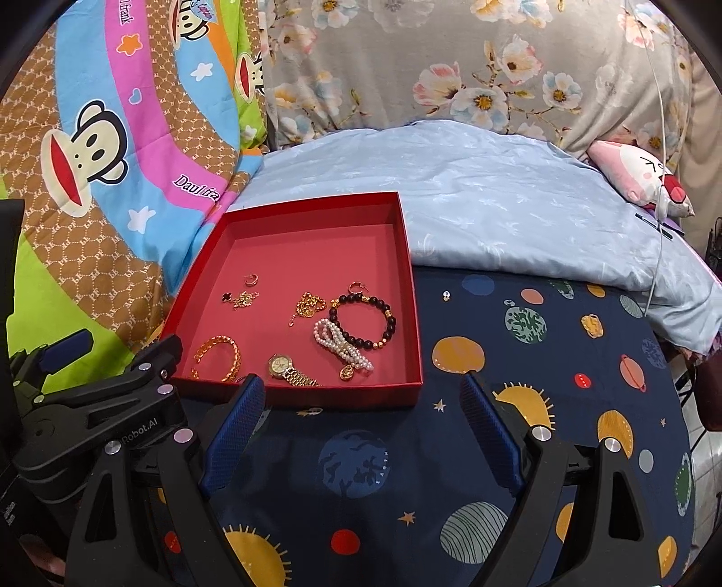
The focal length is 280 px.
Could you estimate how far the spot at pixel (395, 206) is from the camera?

0.333 meters

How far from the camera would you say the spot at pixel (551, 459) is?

0.055 meters

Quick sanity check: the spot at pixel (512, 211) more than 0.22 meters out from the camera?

Yep

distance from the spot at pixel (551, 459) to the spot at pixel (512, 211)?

0.444 meters

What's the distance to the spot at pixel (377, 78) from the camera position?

0.760 meters

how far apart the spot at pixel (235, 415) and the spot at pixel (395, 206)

0.308 meters

